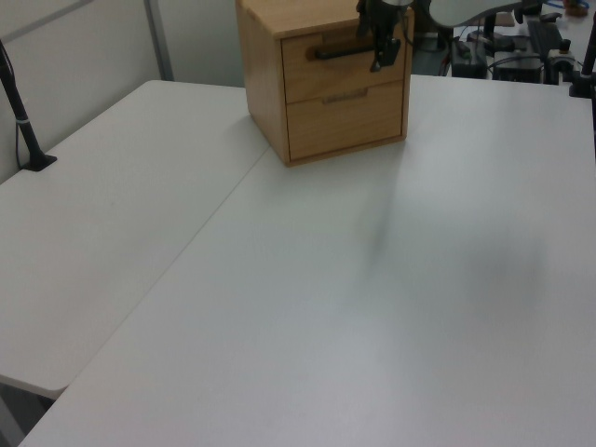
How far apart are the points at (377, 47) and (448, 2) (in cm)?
24.7
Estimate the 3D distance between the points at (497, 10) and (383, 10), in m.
0.227
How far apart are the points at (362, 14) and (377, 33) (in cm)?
8.8
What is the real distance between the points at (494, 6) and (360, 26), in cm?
35.1
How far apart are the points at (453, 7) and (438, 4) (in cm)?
2.3
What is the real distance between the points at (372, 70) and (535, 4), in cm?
36.3
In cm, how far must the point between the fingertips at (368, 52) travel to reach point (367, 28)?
5.0
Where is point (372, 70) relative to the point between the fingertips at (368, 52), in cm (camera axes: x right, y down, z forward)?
0.7, 4.3, -2.4
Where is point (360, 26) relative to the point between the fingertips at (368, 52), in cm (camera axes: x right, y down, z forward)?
-1.7, -4.9, -1.4
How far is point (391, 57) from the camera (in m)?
1.104
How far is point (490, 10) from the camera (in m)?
0.876
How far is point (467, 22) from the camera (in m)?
0.902
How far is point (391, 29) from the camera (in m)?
1.070
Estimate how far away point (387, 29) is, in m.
1.068
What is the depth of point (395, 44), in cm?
106.7
